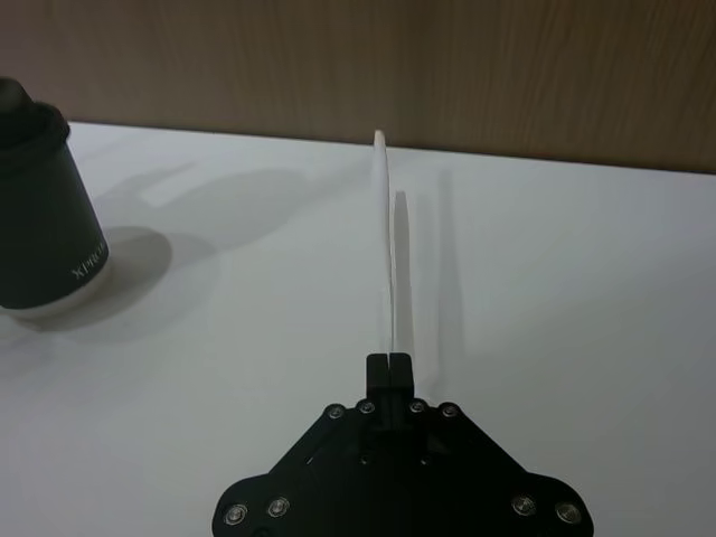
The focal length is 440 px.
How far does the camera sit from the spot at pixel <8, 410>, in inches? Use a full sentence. The spot at pixel <8, 410> is at a depth of 7.4 inches.
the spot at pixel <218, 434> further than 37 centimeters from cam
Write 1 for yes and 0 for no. 0
